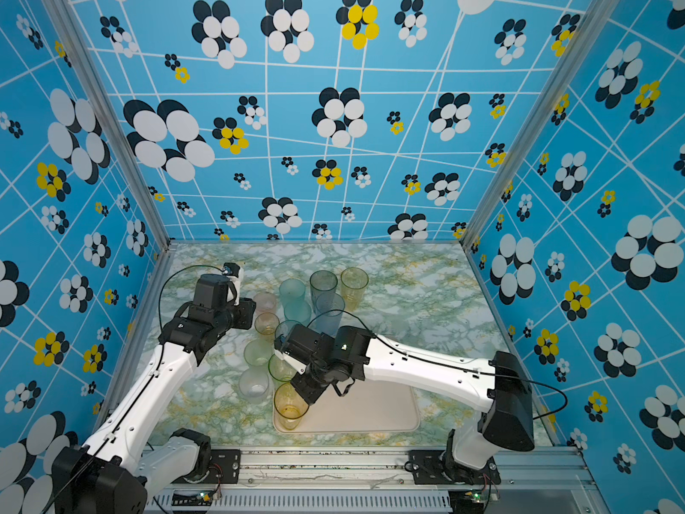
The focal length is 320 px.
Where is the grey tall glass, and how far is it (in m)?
(322, 282), 0.980 m
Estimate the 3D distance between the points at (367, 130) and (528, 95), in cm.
42.7
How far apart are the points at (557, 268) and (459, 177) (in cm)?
40.1
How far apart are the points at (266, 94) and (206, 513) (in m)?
1.040
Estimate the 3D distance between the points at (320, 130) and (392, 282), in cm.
55.9
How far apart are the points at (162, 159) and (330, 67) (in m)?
0.570
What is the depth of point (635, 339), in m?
0.646
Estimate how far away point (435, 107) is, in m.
0.882
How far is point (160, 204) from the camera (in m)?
1.137
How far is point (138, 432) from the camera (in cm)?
42.5
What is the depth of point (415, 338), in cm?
97.2
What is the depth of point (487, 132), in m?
0.934
